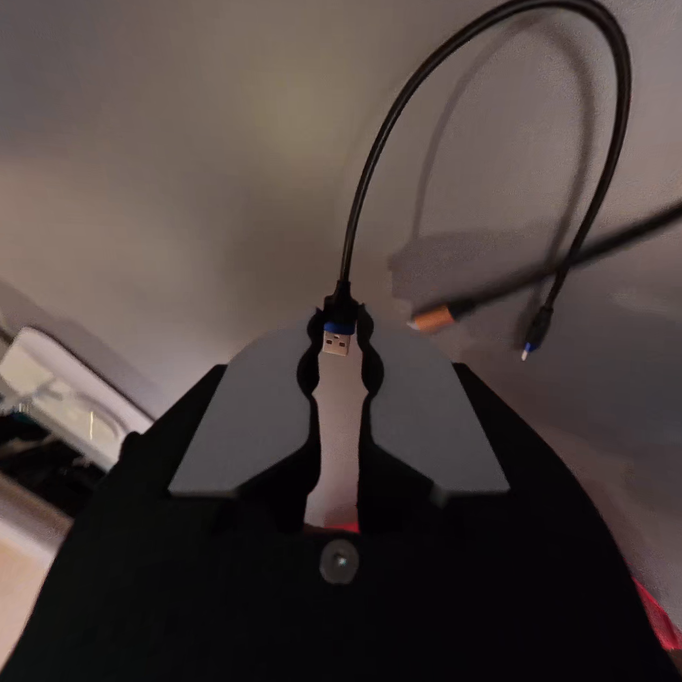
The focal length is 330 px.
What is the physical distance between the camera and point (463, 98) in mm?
128

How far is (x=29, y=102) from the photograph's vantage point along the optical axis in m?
0.182

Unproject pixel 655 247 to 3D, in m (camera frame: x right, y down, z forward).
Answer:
(0.135, -0.041, 0.139)

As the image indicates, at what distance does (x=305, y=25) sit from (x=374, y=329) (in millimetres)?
126

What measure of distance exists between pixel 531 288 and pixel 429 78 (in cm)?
10.6

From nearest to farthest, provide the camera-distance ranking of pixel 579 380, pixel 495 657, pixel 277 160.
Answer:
pixel 495 657
pixel 277 160
pixel 579 380

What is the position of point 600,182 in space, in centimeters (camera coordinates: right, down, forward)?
(10.4, -6.4, 12.9)

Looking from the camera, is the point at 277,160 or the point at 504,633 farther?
the point at 277,160

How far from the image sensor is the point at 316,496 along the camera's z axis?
365mm

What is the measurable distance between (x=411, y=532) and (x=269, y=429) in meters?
0.036

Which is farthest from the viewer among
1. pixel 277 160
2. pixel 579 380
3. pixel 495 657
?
pixel 579 380

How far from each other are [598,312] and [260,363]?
0.548 feet

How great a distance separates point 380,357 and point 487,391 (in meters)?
0.030

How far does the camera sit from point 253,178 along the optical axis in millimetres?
172

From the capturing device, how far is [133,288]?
24.9cm

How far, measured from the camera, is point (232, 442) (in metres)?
0.072

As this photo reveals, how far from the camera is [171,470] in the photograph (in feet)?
0.220

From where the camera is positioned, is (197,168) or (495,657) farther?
(197,168)

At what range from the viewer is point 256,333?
241 mm

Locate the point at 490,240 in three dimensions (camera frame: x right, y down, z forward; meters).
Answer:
(0.072, -0.049, 0.156)

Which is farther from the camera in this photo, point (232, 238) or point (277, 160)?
point (232, 238)

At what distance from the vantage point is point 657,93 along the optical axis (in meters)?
0.112

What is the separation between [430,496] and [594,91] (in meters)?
0.151
